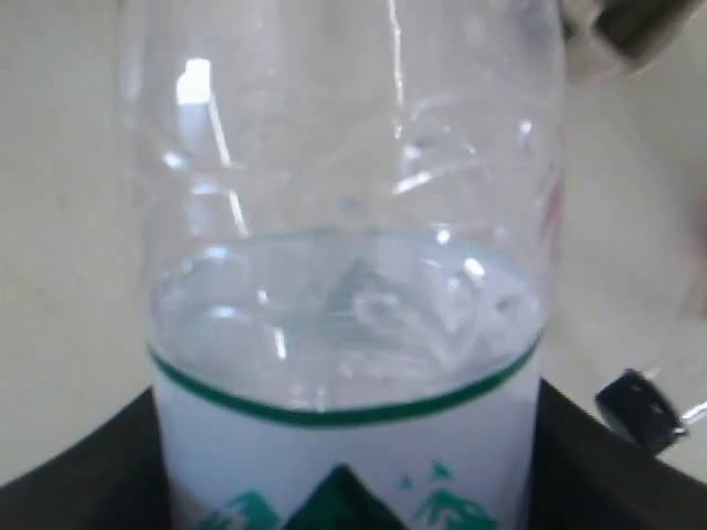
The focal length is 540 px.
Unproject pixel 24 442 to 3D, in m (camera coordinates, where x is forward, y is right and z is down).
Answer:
(0.242, -0.144, 0.088)

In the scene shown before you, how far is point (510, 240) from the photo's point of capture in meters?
0.235

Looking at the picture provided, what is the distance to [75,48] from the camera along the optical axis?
224 millimetres

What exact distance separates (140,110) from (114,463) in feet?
0.605

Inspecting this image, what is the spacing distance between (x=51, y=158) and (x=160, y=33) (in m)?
0.069

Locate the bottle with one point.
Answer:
(344, 332)

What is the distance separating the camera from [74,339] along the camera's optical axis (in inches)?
9.39

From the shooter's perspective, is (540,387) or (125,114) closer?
(540,387)

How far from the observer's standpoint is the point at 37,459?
24.3 cm

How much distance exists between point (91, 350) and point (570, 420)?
0.701 feet

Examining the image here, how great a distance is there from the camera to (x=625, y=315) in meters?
0.240

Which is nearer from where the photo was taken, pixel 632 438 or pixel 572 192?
pixel 632 438

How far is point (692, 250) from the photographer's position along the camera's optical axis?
23.7 cm

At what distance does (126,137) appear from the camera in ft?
0.752

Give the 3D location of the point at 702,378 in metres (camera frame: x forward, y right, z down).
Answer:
(0.244, 0.155, 0.060)

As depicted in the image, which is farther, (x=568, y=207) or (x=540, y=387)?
(x=568, y=207)

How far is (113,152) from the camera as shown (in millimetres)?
230

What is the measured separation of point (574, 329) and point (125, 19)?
230 millimetres
